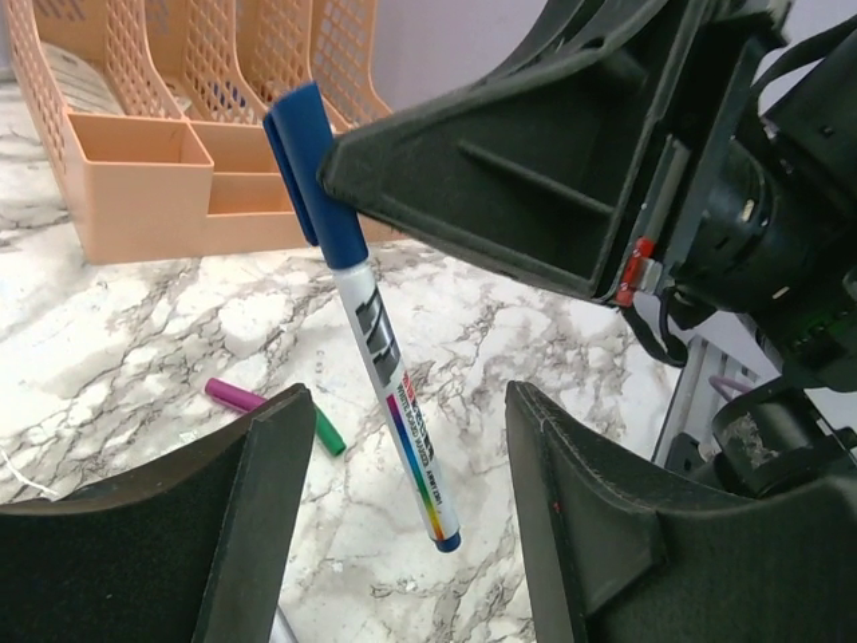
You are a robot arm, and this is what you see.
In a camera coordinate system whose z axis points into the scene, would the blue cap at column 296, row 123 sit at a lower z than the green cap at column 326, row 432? yes
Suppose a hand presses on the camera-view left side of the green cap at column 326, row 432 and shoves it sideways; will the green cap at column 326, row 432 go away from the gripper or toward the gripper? toward the gripper
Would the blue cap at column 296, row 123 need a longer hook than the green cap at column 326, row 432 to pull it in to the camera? no
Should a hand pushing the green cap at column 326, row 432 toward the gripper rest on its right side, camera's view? no
